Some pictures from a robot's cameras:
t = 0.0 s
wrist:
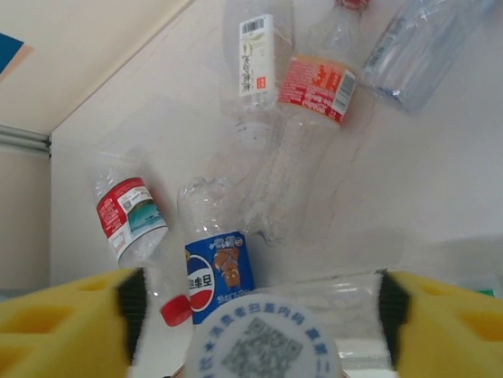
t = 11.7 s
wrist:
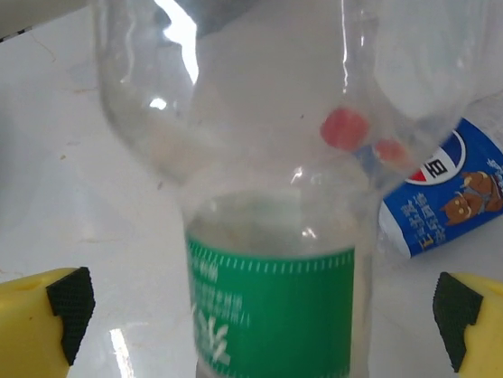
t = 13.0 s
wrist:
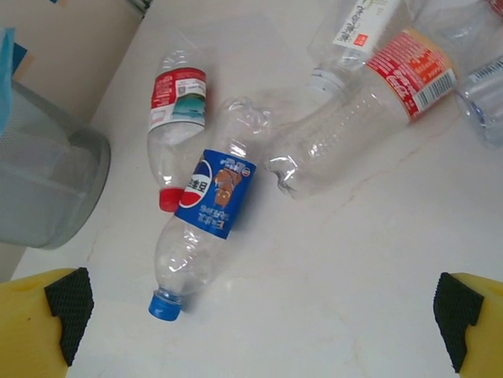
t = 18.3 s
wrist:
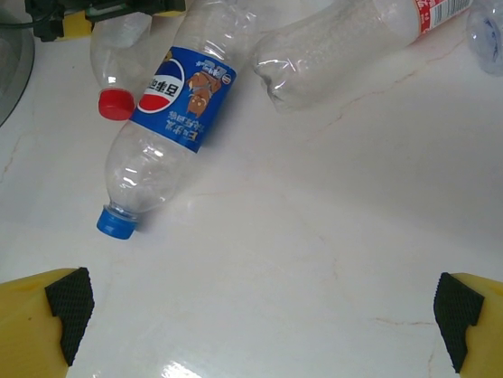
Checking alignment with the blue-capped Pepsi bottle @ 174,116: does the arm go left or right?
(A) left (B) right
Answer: A
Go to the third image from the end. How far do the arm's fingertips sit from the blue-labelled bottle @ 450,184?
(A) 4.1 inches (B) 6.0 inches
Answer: B
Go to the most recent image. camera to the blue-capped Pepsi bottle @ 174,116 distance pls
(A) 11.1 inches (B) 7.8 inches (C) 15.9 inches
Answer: A
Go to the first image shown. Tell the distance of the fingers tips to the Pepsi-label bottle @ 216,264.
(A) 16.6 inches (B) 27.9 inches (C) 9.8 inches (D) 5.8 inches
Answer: C
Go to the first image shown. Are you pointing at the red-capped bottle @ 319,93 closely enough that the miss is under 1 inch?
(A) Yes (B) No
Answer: B
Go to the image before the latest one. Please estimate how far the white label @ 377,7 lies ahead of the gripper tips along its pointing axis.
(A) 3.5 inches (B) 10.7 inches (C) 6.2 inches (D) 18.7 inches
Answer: B
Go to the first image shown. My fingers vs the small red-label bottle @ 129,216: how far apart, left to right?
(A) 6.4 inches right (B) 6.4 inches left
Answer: B
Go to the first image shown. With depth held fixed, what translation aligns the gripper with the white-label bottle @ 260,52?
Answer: 0.1 inches left and 0.5 inches up
